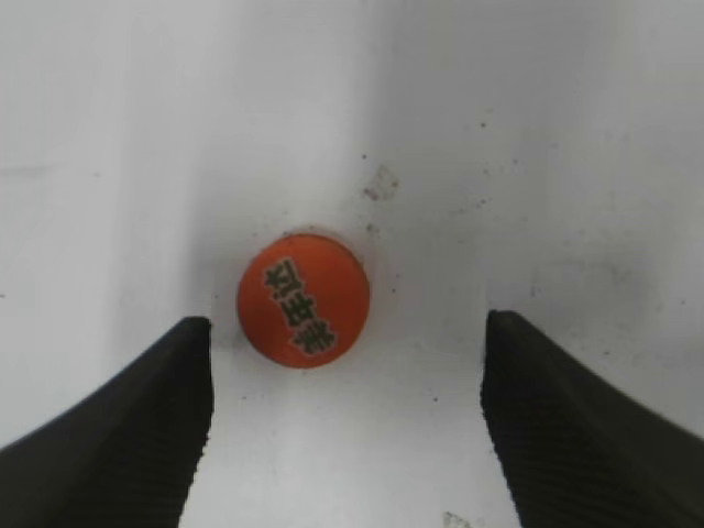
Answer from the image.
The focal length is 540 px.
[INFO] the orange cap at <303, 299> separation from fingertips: 0.019 m
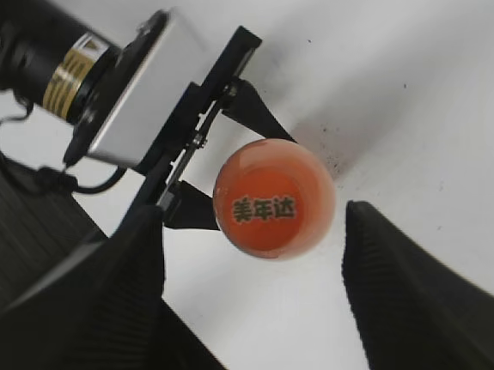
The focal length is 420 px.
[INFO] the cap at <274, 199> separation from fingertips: 0.031 m
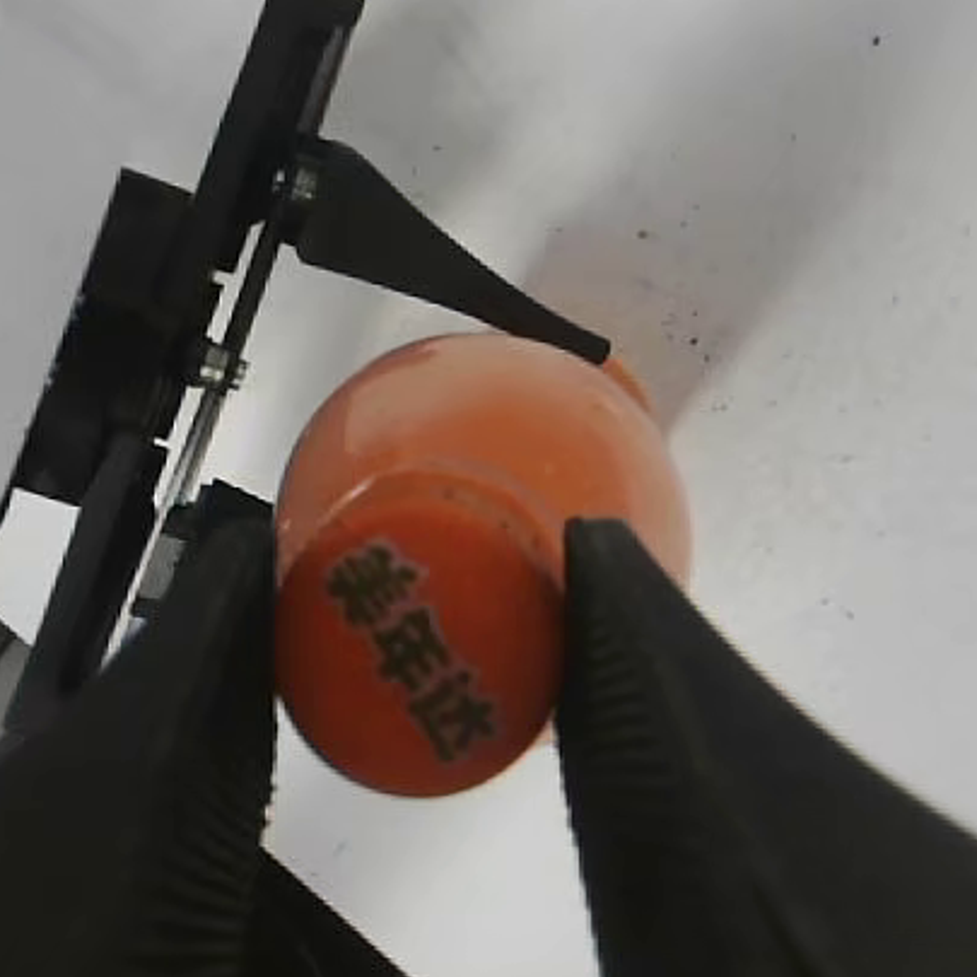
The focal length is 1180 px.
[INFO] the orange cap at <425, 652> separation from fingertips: 0.008 m
